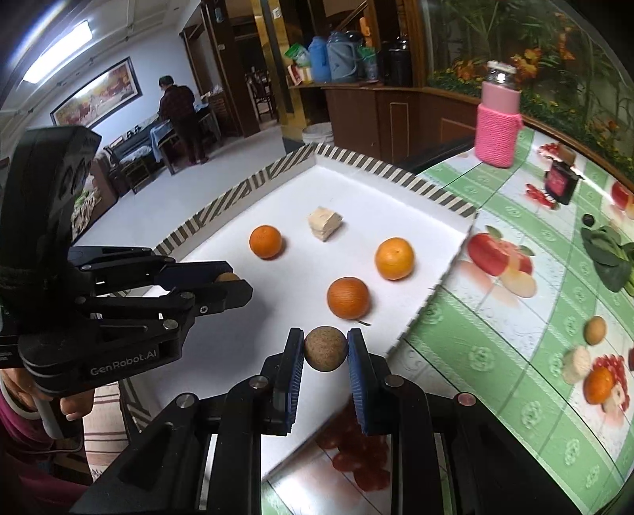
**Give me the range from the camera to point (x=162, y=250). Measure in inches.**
Somewhere near 8.2in.

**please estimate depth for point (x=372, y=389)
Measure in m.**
0.073m or so.

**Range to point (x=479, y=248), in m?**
Roughly 0.209m.

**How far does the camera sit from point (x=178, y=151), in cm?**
279.1cm, roughly.

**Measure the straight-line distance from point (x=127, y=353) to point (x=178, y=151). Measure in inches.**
152.2in or so.

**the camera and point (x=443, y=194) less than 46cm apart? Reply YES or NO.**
YES

